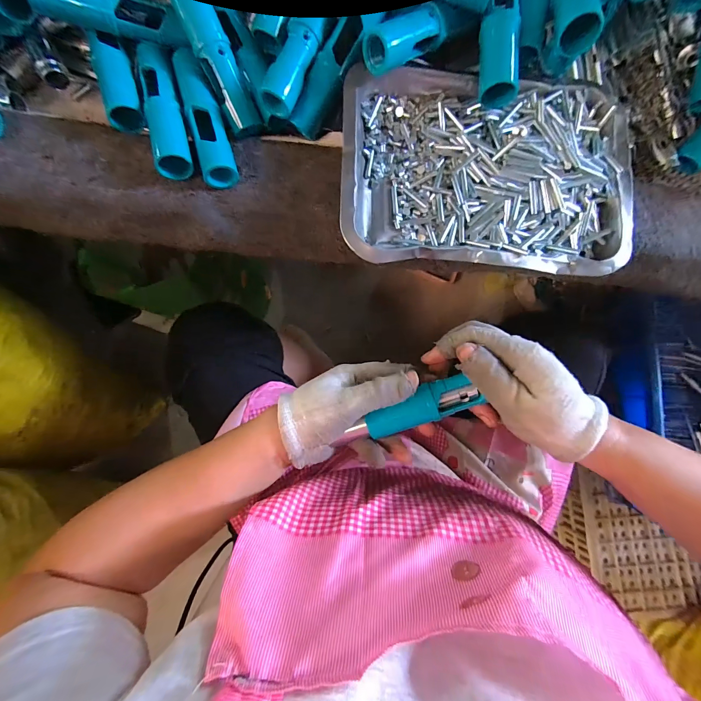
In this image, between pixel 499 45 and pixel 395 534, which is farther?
pixel 499 45

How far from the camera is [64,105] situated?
1.086 ft

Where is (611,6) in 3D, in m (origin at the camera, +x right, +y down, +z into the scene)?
(0.228, -0.301, 0.283)

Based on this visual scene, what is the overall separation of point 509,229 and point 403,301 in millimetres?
620

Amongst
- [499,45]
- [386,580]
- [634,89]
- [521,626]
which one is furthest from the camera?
[634,89]

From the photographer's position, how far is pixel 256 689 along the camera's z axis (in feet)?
0.47

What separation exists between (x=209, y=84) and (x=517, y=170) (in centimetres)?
28.2

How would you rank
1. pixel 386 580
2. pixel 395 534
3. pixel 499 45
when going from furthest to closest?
1. pixel 499 45
2. pixel 395 534
3. pixel 386 580

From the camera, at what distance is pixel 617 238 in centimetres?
28.3

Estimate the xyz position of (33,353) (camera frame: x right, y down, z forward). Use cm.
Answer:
(-49.4, 0.5, 50.5)

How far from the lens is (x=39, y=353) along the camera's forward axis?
519 millimetres

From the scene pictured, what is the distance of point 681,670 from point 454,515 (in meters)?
0.66

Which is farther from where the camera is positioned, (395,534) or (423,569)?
(395,534)

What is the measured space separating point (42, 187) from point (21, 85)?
0.385 ft

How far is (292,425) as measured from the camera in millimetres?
234

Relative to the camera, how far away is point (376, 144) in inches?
11.74

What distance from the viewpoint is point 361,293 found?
87.3cm

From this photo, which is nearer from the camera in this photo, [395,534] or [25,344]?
[395,534]

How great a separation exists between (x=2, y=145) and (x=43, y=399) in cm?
40.6

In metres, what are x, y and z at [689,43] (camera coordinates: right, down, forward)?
(0.345, -0.312, 0.329)

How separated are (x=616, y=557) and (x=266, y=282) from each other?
0.99 metres

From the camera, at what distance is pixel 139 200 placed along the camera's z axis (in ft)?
0.99

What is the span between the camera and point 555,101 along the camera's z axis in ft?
0.98
